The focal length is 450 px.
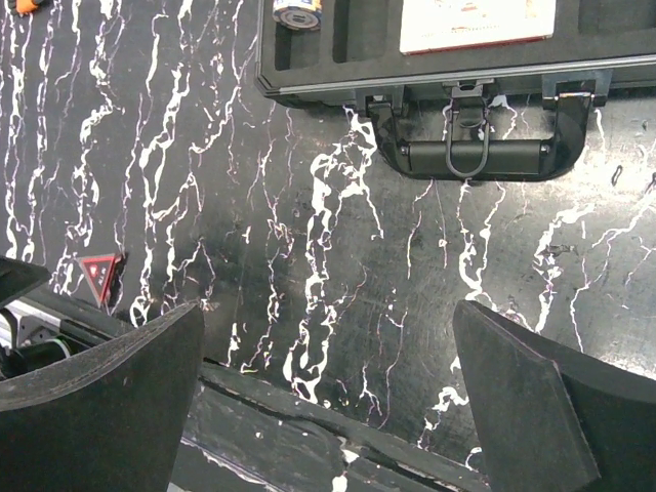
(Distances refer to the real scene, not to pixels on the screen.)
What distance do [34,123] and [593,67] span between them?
0.62 meters

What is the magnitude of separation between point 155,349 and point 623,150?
304 mm

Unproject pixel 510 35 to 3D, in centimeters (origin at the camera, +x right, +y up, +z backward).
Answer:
(10.7, 12.3, -25.7)

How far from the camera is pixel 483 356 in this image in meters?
0.12

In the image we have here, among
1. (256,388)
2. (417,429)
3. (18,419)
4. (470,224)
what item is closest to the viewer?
(18,419)

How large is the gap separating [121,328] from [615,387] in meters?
0.53

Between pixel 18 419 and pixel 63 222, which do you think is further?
pixel 63 222

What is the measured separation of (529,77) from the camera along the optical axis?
0.861 ft

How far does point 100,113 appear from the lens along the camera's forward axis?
1.685 feet

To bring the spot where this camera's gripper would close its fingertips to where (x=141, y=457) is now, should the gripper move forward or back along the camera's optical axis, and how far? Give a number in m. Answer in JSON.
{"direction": "back", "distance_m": 0.049}

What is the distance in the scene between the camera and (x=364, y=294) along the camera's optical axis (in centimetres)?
36.8

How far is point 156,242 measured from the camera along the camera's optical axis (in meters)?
0.48

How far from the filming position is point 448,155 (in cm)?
30.8

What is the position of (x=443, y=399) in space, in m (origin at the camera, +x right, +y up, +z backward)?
(0.089, -0.118, -0.339)

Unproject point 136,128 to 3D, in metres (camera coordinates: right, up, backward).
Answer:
(-0.208, 0.128, -0.487)

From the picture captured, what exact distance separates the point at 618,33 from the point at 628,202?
0.10 meters

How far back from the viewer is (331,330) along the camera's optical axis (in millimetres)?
382

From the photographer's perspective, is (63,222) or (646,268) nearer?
(646,268)

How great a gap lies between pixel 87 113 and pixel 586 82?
51.4 cm

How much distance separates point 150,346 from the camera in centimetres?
10.5

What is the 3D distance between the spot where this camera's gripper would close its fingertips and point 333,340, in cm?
24.1

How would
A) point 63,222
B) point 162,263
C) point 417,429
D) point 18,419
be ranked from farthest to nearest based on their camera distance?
point 63,222 → point 162,263 → point 417,429 → point 18,419

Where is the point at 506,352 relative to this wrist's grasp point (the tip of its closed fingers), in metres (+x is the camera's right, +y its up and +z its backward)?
(0.041, -0.004, 0.046)

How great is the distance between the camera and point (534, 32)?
25.2 centimetres

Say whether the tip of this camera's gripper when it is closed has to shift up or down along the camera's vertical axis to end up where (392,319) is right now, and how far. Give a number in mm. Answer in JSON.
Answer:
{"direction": "down", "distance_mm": 39}

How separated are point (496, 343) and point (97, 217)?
518 mm

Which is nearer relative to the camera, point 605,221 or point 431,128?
point 605,221
